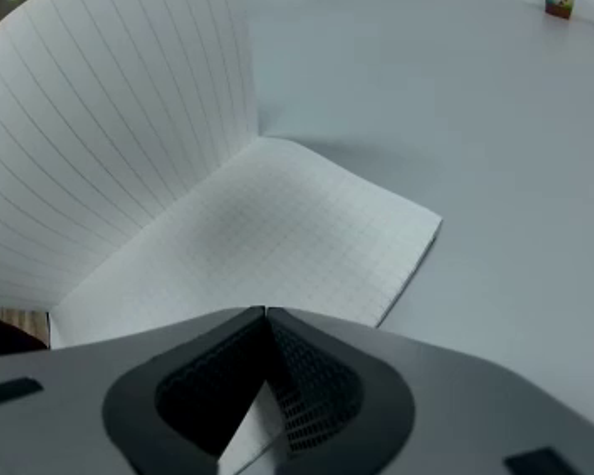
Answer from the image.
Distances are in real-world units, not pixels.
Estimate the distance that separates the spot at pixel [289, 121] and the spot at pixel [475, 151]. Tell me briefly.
Roughly 14.7 cm.

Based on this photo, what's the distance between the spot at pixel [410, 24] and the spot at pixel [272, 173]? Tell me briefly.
I get 38.2 cm.

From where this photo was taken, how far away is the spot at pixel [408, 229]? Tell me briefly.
The depth is 12.9 cm.

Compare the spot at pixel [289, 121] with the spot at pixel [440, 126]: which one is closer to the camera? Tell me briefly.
Going with the spot at pixel [440, 126].

